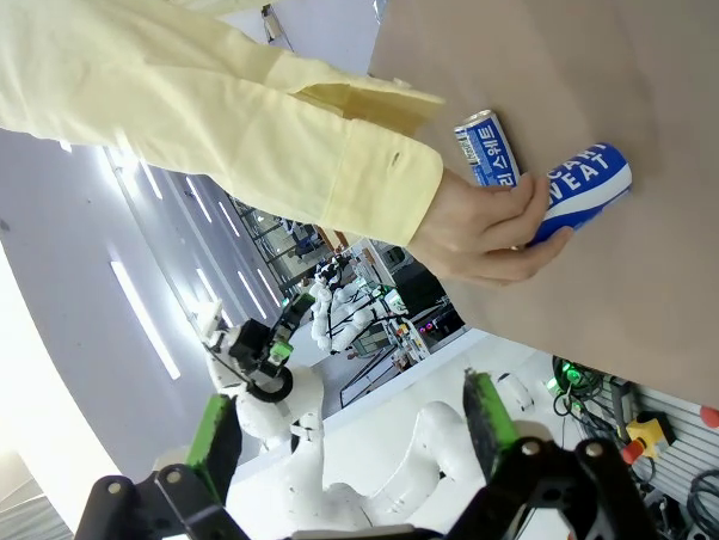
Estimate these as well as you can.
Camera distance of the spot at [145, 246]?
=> About 404.9 cm.
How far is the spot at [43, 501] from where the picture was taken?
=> About 194.9 cm.
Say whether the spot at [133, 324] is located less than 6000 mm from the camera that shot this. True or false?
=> True.
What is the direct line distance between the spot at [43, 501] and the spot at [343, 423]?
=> About 216.4 cm.
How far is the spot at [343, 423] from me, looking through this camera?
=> About 193.8 cm.
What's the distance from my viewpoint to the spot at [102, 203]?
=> About 341.8 cm.
